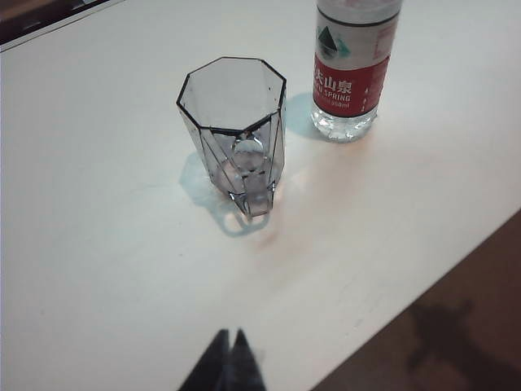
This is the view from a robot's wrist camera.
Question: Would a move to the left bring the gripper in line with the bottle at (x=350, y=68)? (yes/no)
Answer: No.

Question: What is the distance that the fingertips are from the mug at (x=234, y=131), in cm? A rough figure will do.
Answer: 17 cm.

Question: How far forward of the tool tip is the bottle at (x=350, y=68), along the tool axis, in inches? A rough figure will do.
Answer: 9 in.

